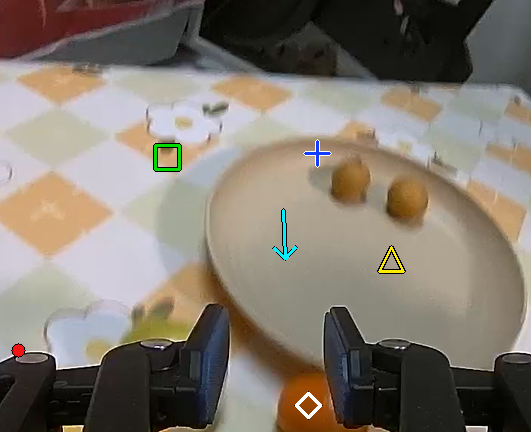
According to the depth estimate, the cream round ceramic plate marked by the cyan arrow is thirty-three centimetres from the camera.
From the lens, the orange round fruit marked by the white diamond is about twenty-three centimetres away.
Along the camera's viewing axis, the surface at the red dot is twenty-four centimetres out.
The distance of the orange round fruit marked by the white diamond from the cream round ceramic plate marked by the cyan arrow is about eleven centimetres.
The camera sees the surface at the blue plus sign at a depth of thirty-eight centimetres.
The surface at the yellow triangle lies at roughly thirty-four centimetres from the camera.
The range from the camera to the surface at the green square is thirty-eight centimetres.
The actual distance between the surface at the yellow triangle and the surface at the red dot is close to twenty-two centimetres.
